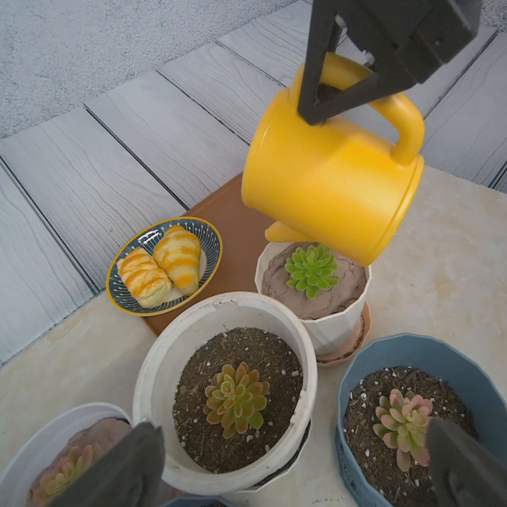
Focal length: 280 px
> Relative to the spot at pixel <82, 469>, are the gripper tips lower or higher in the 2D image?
The gripper tips are higher in the 2D image.
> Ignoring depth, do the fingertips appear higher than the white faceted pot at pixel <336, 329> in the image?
No.
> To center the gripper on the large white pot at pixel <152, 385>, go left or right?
Left.
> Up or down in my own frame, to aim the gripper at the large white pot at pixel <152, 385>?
In the gripper's frame, pointing straight at the large white pot at pixel <152, 385> requires the gripper to move down.
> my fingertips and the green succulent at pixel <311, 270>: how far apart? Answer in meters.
roughly 0.237 meters
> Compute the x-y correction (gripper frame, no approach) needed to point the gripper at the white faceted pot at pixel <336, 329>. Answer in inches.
It's 2.3 inches to the right and 4.4 inches down.
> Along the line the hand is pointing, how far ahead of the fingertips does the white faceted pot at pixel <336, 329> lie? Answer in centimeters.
Close to 19.3 centimeters.
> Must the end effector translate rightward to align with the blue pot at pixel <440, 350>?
yes
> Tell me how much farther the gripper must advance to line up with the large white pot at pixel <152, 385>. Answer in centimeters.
12.7 centimeters in the pointing direction.
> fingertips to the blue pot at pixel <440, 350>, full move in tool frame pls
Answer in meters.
In the gripper's frame, the offset from the fingertips to the blue pot at pixel <440, 350> is 0.146 meters to the right, 0.097 meters down and 0.144 meters forward.
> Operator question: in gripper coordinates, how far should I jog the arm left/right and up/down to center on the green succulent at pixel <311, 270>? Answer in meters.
To line the gripper up with the green succulent at pixel <311, 270> in its own frame, it should move 0.030 meters to the right and 0.060 meters down.
